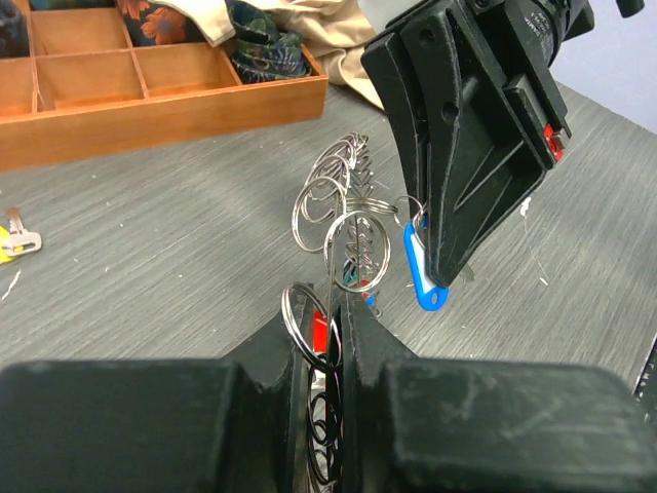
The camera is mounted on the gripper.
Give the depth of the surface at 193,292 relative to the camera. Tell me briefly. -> I'd say 299 mm.
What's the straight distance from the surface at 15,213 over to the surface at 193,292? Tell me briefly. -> Approximately 160 mm.
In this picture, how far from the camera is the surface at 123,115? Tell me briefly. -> The camera is 342 mm from the surface at 123,115.
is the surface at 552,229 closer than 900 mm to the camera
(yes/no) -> yes
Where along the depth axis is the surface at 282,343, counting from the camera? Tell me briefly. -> It's 90 mm away.
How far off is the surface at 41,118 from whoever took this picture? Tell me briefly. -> It's 315 mm away.
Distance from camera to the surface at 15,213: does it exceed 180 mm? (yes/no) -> yes
